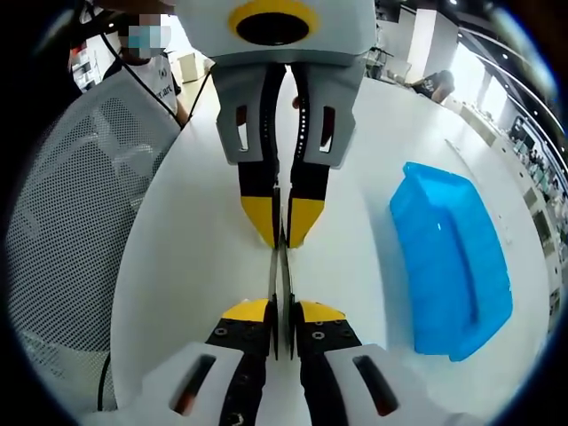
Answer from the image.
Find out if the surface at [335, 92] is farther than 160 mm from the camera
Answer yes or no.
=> no
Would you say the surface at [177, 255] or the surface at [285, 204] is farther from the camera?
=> surface at [285, 204]
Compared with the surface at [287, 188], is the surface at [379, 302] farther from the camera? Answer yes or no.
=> no
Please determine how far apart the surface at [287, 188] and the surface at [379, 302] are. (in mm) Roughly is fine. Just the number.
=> 133
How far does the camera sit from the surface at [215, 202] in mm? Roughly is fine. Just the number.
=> 170
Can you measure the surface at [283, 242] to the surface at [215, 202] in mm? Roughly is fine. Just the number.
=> 77
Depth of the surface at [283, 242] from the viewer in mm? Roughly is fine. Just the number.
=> 150
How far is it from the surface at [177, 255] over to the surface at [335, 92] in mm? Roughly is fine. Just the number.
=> 162
